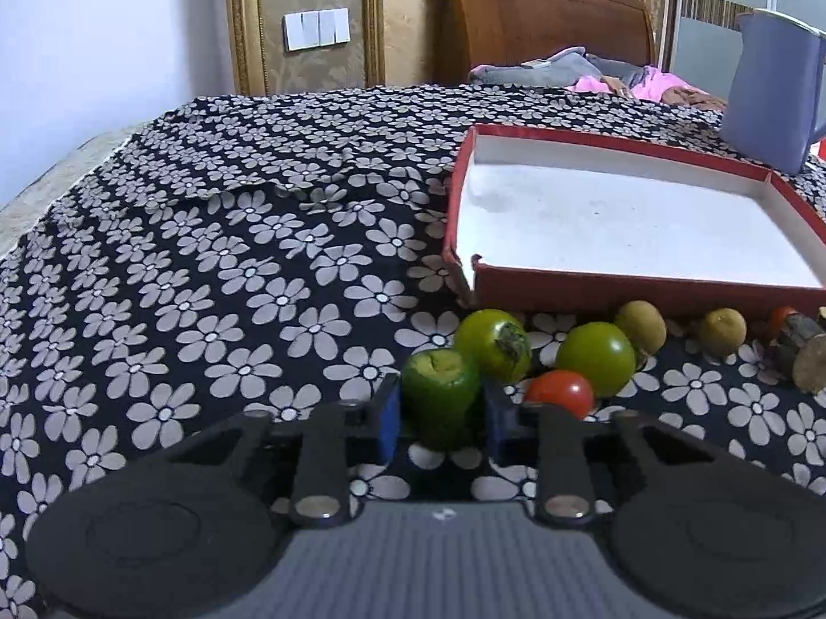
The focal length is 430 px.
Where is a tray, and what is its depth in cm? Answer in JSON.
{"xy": [674, 296], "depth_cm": 19.4}
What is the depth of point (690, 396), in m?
0.164
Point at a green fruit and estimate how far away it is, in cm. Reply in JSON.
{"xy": [440, 392], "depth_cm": 14.1}
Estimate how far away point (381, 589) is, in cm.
4.4
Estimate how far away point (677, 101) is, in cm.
143.3
